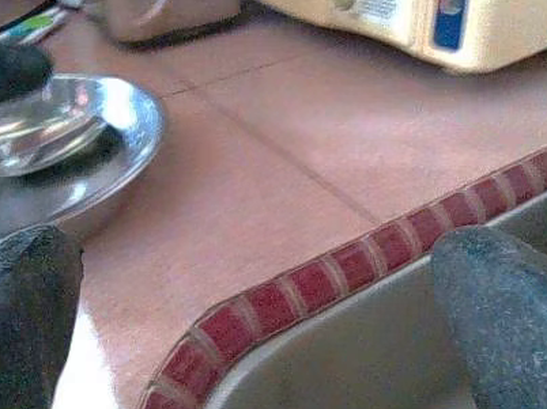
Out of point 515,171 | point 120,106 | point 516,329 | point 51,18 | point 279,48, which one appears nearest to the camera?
point 516,329

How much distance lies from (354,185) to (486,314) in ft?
0.587

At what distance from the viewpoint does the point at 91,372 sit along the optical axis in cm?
15.1

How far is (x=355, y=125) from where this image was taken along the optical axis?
302 millimetres

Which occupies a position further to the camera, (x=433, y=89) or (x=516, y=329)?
(x=433, y=89)

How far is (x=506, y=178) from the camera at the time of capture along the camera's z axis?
24.9 cm

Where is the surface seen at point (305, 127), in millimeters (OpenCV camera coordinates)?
(17, -43, 305)

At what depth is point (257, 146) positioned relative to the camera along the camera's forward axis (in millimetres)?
291

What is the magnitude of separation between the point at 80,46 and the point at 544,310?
44.5 centimetres

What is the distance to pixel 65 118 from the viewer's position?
29.1cm

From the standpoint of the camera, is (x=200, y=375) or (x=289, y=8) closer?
(x=200, y=375)

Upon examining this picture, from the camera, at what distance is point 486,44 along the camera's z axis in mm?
286

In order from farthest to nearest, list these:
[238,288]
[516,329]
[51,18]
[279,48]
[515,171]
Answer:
[51,18]
[279,48]
[515,171]
[238,288]
[516,329]

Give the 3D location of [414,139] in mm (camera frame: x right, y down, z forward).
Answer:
(71, -33, 286)

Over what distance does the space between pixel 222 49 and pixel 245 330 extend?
27.4cm

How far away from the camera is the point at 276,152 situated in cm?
28.5

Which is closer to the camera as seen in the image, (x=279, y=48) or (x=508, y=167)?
(x=508, y=167)

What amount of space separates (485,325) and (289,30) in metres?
0.377

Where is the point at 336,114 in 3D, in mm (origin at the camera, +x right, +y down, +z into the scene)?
(35, -50, 314)

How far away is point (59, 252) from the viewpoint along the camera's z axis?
0.088m

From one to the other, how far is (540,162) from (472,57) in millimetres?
71

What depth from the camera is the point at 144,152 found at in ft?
0.825

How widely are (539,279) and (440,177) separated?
0.622ft
